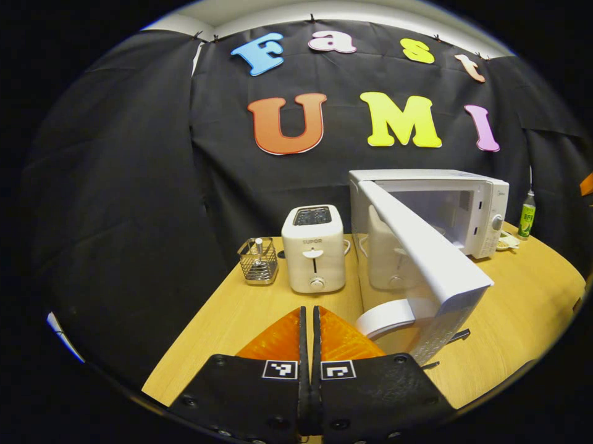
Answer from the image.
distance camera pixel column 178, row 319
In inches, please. Looks like 24 in.
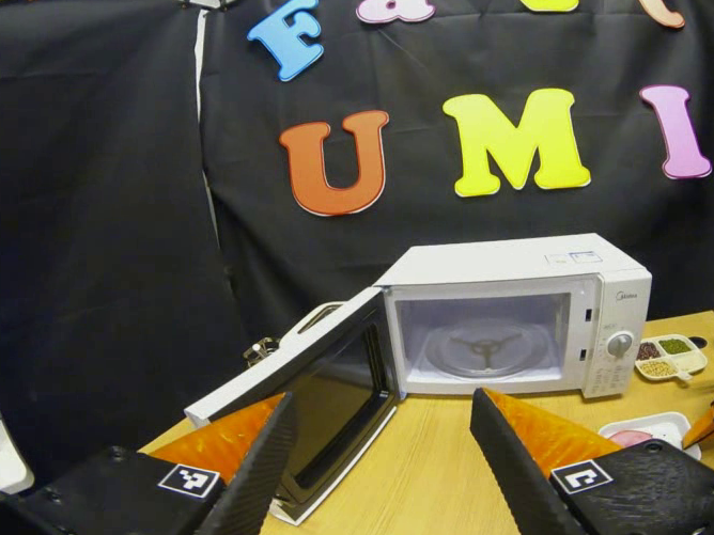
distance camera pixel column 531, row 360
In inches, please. Looks like 19 in.
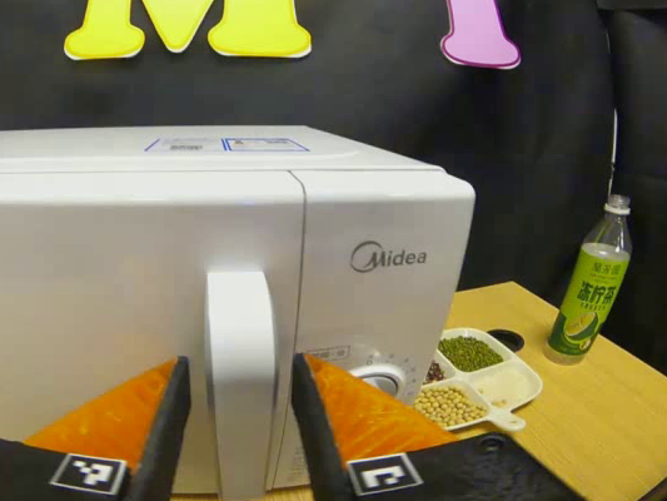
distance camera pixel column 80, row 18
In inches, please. Looks like 14 in.
